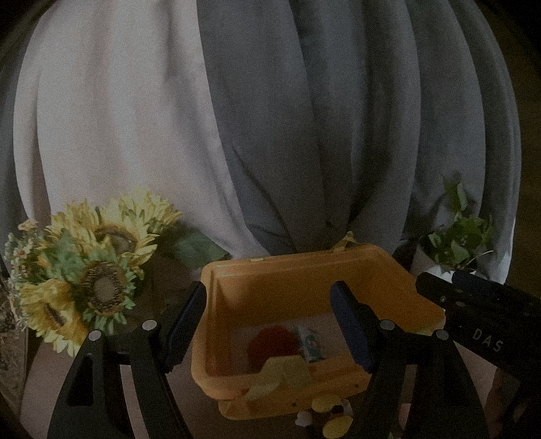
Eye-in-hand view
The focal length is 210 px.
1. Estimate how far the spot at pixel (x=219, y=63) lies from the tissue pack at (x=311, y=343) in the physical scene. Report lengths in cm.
44.1 centimetres
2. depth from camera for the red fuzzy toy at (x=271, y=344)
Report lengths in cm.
25.6 centimetres
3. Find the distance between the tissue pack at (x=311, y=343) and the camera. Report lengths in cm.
25.2 centimetres
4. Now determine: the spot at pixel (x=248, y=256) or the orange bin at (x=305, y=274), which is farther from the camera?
the spot at pixel (x=248, y=256)
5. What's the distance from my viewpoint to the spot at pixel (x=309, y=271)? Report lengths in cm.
31.0 centimetres
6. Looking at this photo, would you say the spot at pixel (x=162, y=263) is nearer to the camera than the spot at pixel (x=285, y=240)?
yes
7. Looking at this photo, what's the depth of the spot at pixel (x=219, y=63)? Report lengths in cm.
24.4 centimetres
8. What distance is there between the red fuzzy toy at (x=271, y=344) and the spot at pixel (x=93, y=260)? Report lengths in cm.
24.0 centimetres
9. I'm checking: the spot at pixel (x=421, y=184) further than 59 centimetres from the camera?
no
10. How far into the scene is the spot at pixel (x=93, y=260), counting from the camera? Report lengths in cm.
13.3 centimetres
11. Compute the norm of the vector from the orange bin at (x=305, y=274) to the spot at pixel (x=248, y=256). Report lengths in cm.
11.7 centimetres
